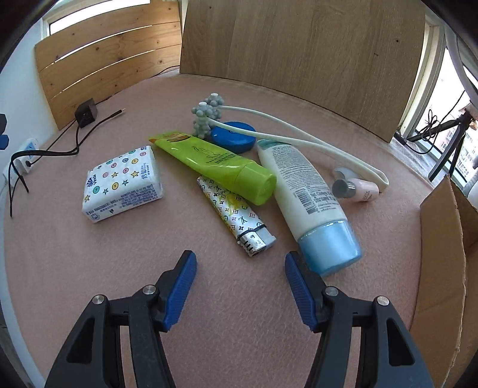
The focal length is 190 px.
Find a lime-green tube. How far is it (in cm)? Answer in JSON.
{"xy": [215, 164], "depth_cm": 14.0}
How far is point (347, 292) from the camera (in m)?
0.110
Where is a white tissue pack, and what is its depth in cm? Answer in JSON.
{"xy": [122, 184], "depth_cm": 12.5}
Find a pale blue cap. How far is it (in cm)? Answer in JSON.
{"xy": [330, 246], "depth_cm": 10.4}
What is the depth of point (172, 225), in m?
0.138
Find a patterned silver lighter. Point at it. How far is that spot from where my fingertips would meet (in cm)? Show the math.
Where the fingertips would meet: pixel (241, 257), depth ~ 12.9 cm
Patterned silver lighter: pixel (236, 217), depth ~ 13.2 cm
Ahead = object depth - fingertip depth = 13.2 - 12.9 = 0.3 cm
Right of the fingertips ~ -0.4 cm
Down from the fingertips ~ -2.9 cm
Distance = sqrt(ahead**2 + right**2 + down**2) = sqrt(0.3**2 + (-0.4)**2 + (-2.9)**2) = 2.9 cm
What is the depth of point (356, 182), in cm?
13.0
